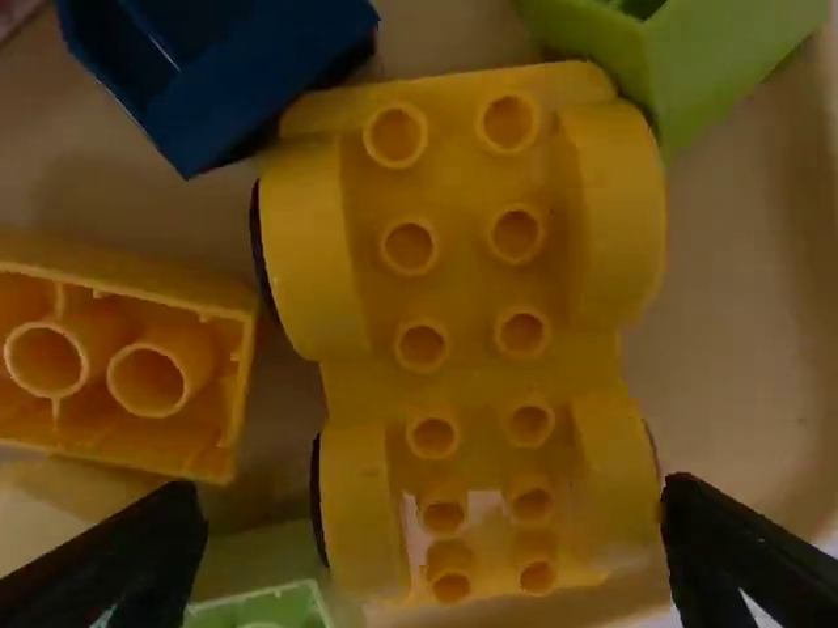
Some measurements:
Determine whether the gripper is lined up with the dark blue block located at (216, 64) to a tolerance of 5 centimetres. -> No.
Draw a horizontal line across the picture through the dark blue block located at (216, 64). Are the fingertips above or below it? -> Below.
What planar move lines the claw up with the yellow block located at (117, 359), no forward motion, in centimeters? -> 5.1 centimetres left, 3.1 centimetres up.
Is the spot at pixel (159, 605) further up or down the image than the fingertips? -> Down.
